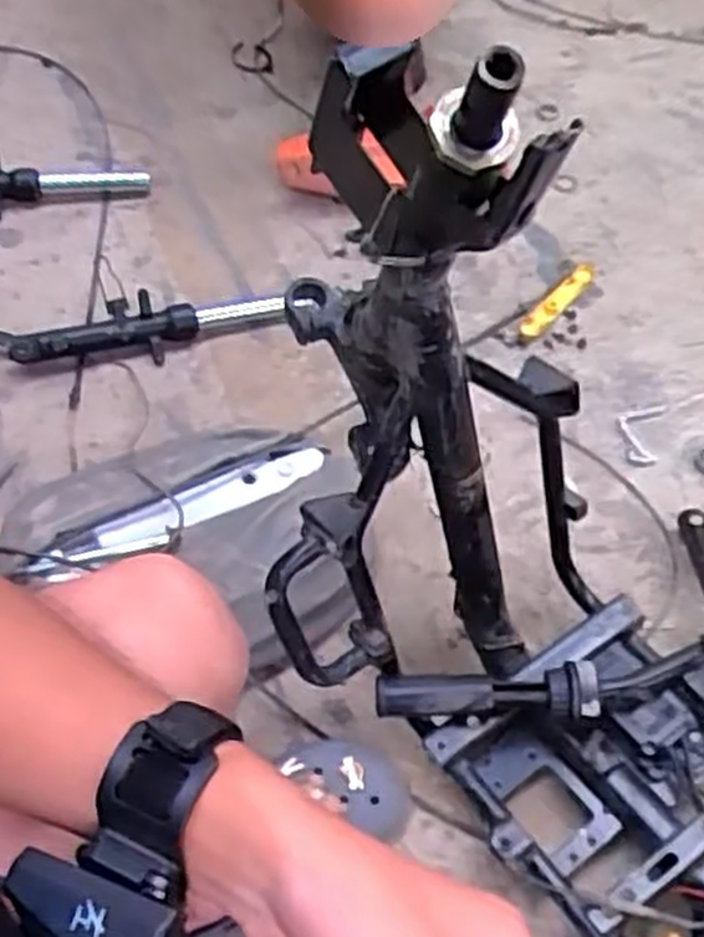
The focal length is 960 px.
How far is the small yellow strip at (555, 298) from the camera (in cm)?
120.1
